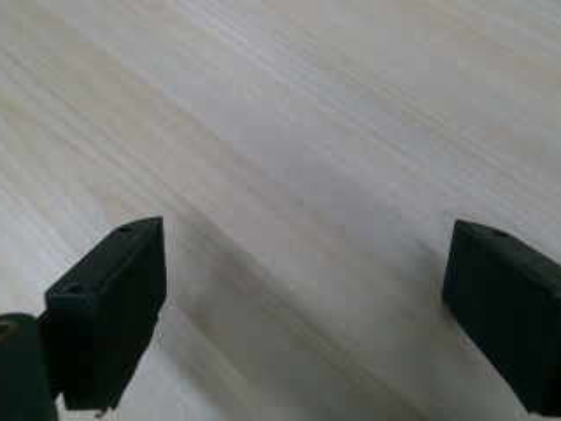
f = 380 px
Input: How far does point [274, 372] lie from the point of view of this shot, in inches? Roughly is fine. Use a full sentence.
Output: Point [274, 372] lies at roughly 4 inches from the camera.
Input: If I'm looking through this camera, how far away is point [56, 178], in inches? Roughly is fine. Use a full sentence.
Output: Point [56, 178] lies at roughly 5 inches from the camera.
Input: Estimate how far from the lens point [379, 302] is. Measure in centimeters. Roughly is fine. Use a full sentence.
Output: Measured from the camera, point [379, 302] is 11 centimeters away.
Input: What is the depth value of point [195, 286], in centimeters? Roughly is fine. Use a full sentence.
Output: In this image, the depth of point [195, 286] is roughly 11 centimeters.
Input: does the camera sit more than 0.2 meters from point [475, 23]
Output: no
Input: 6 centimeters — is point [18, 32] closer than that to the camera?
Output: no
